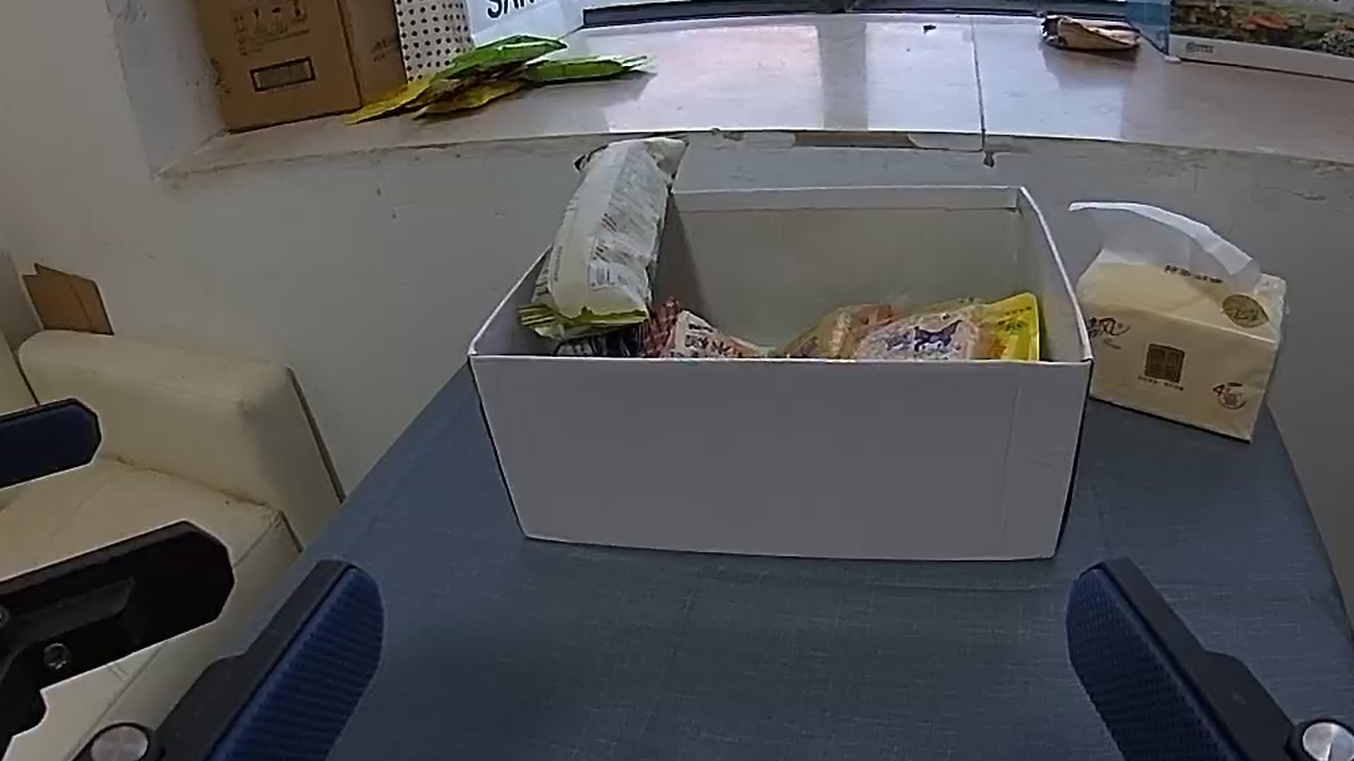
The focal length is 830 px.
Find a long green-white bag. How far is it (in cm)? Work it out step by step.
Pixel: (609, 240)
Endpoints: (560, 220), (656, 262)
Size in pixels = sqrt((656 - 560)^2 + (262 - 220)^2) = 105 px
Actual size ≈ 5.8 cm
Depth = focal length * actual size / size in pixels = 830 * 5.8 / 105 = 45.8 cm
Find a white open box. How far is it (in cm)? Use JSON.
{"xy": [784, 458], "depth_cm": 38.1}
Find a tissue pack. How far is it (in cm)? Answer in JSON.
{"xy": [1182, 342], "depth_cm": 43.6}
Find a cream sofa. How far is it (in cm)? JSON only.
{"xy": [108, 472], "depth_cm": 95.9}
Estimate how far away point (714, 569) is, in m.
0.414
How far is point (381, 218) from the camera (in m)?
0.755
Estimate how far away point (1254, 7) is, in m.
0.694
